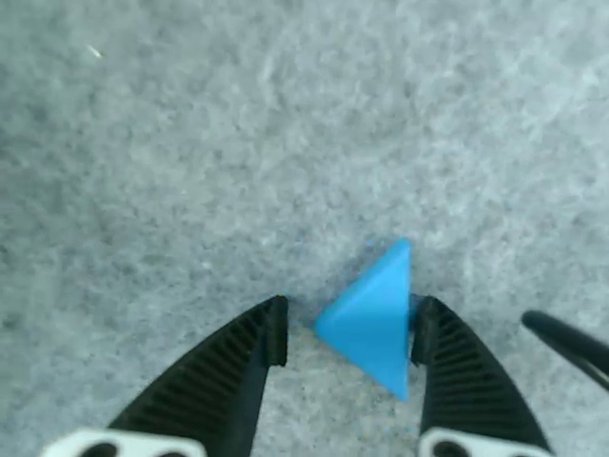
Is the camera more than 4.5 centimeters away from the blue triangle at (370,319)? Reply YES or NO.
YES
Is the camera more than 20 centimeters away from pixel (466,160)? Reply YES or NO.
NO
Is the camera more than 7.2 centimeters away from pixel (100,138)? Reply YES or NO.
YES
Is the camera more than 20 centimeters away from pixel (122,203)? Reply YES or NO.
NO
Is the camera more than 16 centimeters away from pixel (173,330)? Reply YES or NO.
NO
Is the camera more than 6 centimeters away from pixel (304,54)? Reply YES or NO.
YES
